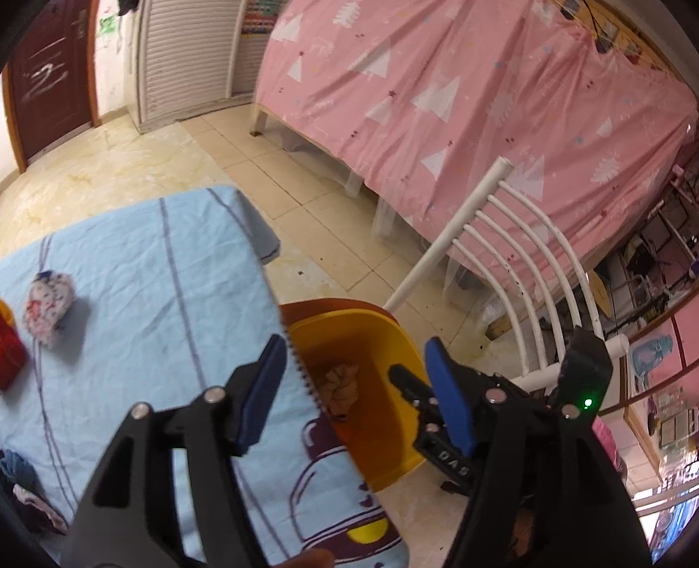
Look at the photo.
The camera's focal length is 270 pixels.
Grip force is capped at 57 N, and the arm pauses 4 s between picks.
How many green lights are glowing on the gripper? Just one
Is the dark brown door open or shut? Shut
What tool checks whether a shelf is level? A spirit level
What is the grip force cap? 57 N
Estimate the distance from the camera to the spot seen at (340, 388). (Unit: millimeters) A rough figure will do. 470 millimeters
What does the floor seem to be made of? It seems to be made of glossy tiles.
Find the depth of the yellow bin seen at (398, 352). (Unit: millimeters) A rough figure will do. 391 millimeters
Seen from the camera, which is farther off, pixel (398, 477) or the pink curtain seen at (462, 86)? The pink curtain seen at (462, 86)
